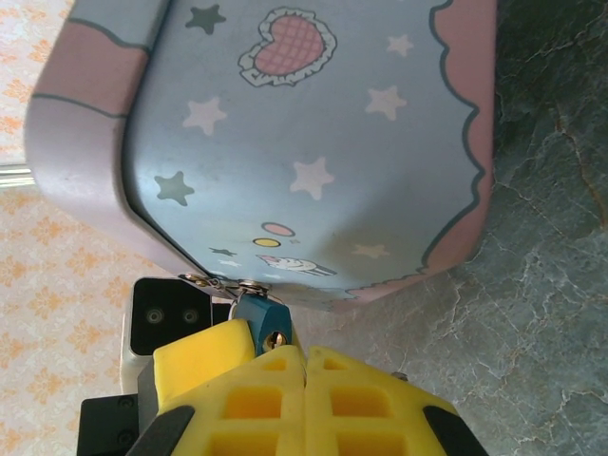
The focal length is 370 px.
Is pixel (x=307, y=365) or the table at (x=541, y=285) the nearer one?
It looks like pixel (x=307, y=365) is nearer.
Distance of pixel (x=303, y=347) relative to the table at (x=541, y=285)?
Roughly 40.4 cm.
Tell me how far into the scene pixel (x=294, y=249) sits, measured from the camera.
Maybe 7.5 cm.
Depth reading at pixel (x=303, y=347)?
Roughly 49.9 cm.
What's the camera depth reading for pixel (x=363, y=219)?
It's roughly 6.1 cm from the lens.
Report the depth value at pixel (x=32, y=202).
Around 73.6 cm.
